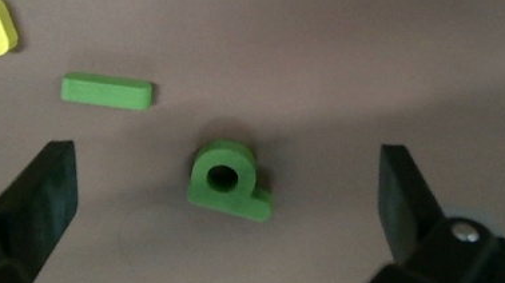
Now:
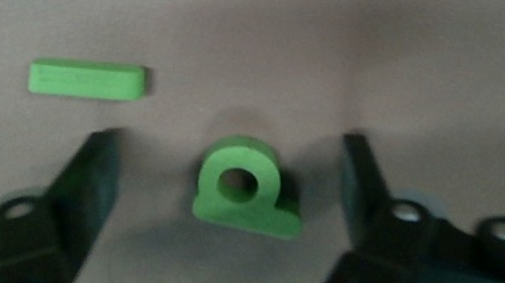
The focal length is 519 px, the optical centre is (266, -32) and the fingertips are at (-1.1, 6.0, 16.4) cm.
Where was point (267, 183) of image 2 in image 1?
[245, 177]
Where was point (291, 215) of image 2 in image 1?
[264, 202]
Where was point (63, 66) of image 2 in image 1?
[88, 81]
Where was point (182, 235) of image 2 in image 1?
[179, 217]
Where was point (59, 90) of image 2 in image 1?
[85, 99]
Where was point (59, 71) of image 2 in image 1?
[85, 85]
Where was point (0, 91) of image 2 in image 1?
[38, 97]
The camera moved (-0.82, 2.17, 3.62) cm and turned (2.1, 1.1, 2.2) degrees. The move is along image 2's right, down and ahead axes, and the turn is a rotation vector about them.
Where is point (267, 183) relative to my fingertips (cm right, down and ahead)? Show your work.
Match in image 1: (245, 177)
Lens distortion: small
Without the rotation = (245, 177) rotated by (-2.1, -1.1, -2.2) degrees = (243, 200)
Parallax in x = 243 - 267 = -24 px
Pixels from centre = 243 - 266 = -23 px
Depth = (focal length * move right - pixels from centre * move ahead) / parallax = (519 * (-0.82) - (-23) * 3.62) / (-24) = (-425.58 - (-83.26)) / (-24) = -342.32 / (-24) = 14.3 cm
Right of the camera = (x - centre x) * depth / focal length = (267 - 266) * 14.3 / 519 = 0.0 cm
Down from the camera = (y - centre y) * depth / focal length = (183 - (-32)) * 14.3 / 519 = 5.9 cm
Offset = (right, down, depth) - fingertips = (0.0, 5.9, 14.3) - (-1.1, 6.0, 16.4) = (1.1, -0.1, -2.1) cm
Is that point where the fingertips would close? yes
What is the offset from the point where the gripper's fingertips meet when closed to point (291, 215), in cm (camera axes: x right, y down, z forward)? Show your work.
Match in image 1: (264, 202)
Lens distortion: small, but the parallax is too slight for a reliable depth
Depth by eye: about 14.9 cm
Right of the camera = (x - centre x) * depth / focal length = (291 - 266) * 14.9 / 519 = 0.7 cm
Down from the camera = (y - centre y) * depth / focal length = (215 - (-32)) * 14.9 / 519 = 7.1 cm
Offset = (right, down, depth) - fingertips = (0.7, 7.1, 14.9) - (-1.1, 6.0, 16.4) = (1.8, 1.1, -1.5) cm
Is that point where the fingertips would close? maybe
